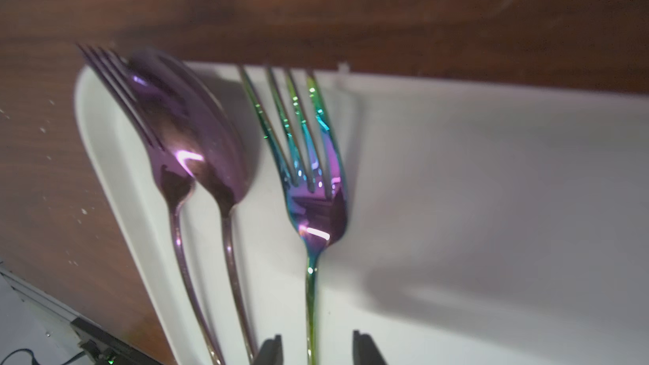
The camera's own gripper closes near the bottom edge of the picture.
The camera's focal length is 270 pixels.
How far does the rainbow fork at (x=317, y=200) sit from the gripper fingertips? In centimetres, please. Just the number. 5.2
